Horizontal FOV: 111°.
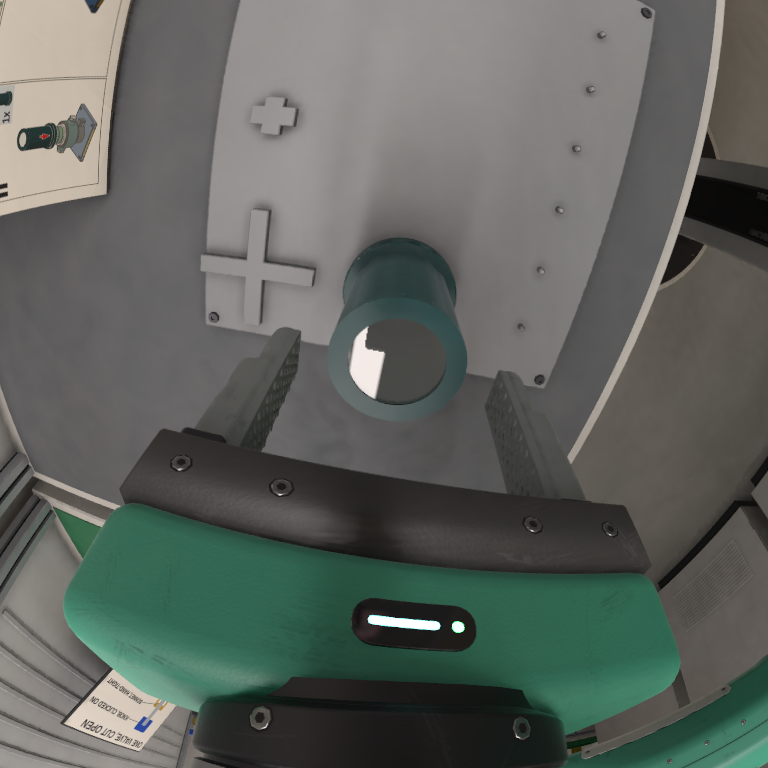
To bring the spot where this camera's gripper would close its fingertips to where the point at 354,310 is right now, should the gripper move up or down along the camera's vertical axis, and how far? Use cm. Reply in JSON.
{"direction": "up", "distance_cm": 2.3}

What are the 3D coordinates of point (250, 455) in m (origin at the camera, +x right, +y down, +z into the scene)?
(-0.027, 0.014, 0.076)

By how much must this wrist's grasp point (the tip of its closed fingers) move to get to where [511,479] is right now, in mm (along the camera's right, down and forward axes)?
(37, 38, -39)

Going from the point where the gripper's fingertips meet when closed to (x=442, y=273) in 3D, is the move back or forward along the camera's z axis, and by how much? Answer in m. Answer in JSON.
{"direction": "forward", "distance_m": 0.067}

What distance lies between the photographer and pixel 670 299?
1079 mm

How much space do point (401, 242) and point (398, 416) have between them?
0.351ft

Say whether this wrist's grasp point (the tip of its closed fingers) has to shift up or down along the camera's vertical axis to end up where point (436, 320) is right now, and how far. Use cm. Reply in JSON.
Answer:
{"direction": "up", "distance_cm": 2.0}

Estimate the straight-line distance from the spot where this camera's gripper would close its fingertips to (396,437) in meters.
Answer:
0.169

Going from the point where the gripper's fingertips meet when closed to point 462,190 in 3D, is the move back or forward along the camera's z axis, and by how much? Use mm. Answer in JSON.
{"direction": "forward", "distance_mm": 51}

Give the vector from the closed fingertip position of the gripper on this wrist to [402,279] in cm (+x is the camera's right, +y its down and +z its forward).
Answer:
(0.3, -4.1, 0.9)

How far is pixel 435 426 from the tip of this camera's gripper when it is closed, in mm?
162

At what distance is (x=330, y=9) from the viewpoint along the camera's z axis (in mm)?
157

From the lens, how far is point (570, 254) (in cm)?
23.1

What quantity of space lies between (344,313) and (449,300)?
0.180 ft

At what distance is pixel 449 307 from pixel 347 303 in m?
0.047

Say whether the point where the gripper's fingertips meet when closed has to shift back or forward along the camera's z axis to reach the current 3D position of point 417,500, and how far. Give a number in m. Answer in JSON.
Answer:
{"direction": "back", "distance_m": 0.090}

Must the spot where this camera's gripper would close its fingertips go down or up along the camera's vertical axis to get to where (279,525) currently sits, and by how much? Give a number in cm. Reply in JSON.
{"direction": "down", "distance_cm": 3.0}

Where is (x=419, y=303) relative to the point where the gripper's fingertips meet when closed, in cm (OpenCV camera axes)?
(0.8, -2.6, -1.1)

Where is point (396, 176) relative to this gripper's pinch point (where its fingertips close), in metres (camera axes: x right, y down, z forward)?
(0.002, -0.117, 0.049)

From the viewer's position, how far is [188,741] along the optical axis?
1002 mm
